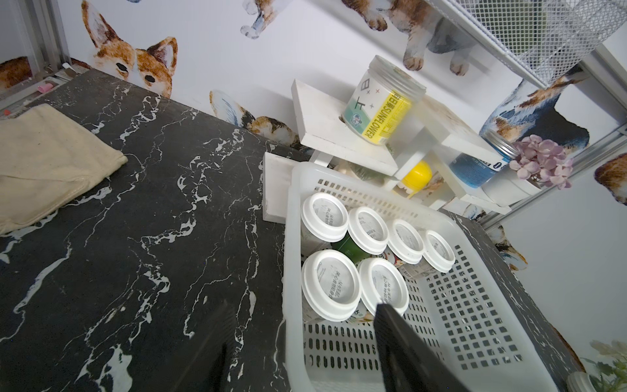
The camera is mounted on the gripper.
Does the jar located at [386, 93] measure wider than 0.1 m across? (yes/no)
no

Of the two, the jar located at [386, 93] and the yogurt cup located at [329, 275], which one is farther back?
the jar

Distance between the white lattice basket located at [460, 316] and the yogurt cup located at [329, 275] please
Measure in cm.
about 26.7 cm

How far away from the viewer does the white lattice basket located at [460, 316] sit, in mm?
about 352 mm

